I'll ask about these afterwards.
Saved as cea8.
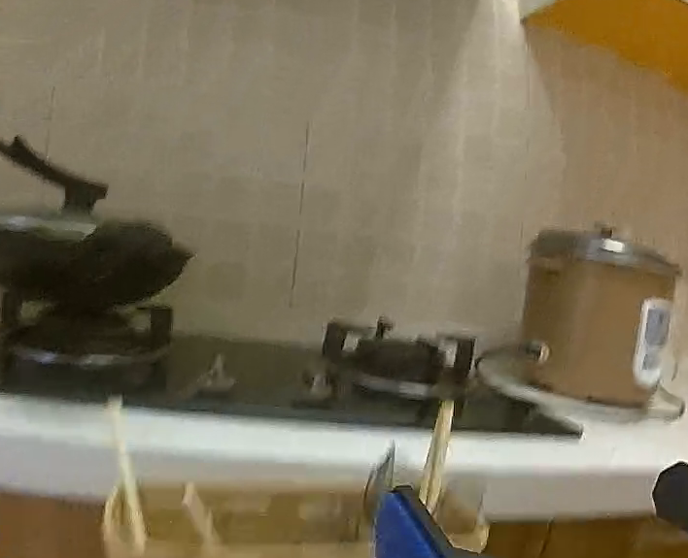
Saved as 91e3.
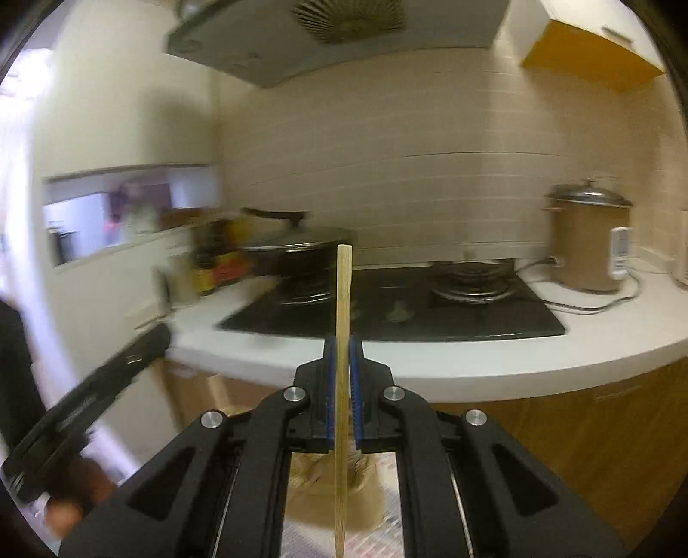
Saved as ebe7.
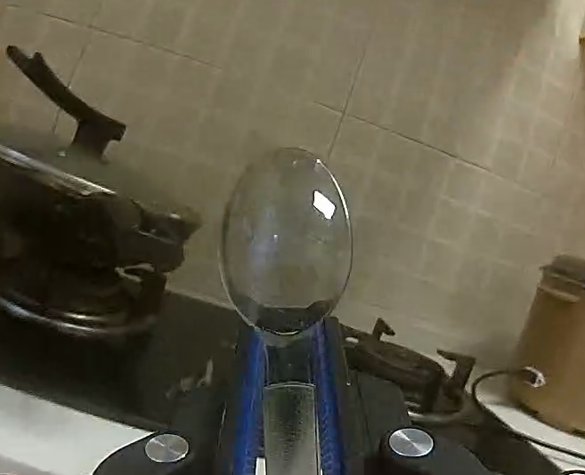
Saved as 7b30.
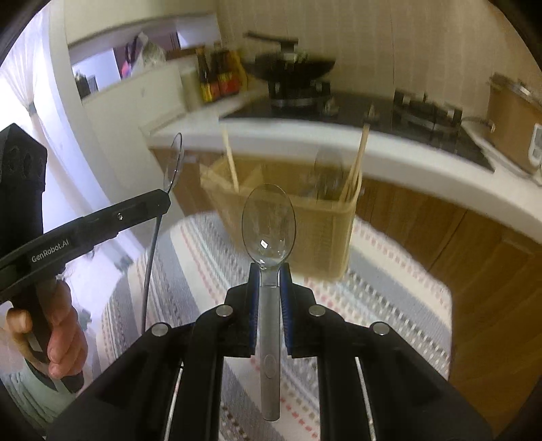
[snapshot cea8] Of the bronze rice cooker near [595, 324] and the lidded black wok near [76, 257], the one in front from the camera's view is the lidded black wok.
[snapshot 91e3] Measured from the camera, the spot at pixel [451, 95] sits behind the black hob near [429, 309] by 0.15 metres.
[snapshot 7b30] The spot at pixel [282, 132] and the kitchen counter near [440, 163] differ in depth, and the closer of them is the kitchen counter near [440, 163].
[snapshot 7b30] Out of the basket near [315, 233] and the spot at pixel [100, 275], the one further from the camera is the spot at pixel [100, 275].
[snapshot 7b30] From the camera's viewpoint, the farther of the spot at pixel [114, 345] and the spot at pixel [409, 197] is the spot at pixel [409, 197].
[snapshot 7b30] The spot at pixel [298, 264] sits 0.28 metres from the camera.
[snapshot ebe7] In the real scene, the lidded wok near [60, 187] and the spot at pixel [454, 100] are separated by 0.72 metres, point to point.
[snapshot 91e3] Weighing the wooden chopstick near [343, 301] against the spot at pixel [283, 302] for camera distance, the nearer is the wooden chopstick near [343, 301].
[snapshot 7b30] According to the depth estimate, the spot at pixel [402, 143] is 0.31 metres from the camera.
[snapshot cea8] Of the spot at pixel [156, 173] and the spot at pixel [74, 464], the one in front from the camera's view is the spot at pixel [74, 464].
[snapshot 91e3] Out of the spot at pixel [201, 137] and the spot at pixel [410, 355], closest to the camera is the spot at pixel [410, 355].
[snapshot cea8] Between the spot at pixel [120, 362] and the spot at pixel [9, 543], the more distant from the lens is the spot at pixel [120, 362].
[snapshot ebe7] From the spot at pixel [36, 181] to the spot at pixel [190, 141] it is 0.43 metres.
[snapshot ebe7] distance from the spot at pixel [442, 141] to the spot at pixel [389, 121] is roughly 0.11 metres
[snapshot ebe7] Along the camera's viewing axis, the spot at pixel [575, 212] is 1.02 metres out.
